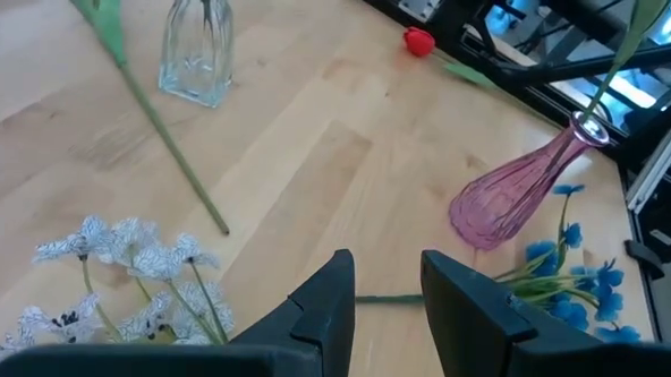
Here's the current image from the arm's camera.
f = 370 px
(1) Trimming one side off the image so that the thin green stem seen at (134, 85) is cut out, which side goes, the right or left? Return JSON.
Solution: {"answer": "left"}
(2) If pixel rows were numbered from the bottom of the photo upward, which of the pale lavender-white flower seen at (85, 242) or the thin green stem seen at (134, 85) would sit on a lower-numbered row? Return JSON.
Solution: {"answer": "the pale lavender-white flower"}
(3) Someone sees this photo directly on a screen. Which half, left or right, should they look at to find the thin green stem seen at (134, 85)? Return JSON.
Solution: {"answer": "left"}
